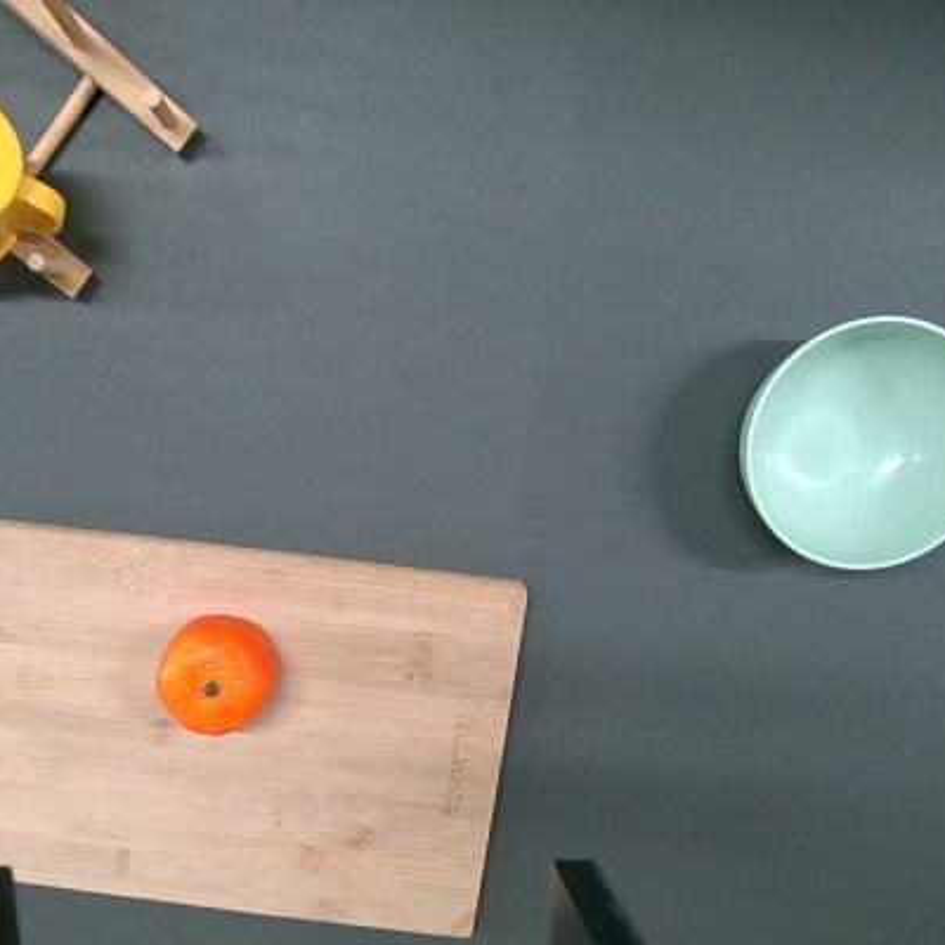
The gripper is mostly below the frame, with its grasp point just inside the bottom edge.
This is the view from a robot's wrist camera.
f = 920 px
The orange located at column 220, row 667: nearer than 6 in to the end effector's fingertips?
no
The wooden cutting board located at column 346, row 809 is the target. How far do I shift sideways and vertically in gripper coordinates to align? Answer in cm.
The alignment correction needed for the wooden cutting board located at column 346, row 809 in the tool frame is 1.0 cm right and 12.1 cm down.
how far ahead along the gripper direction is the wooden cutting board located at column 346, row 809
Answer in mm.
407 mm or so.
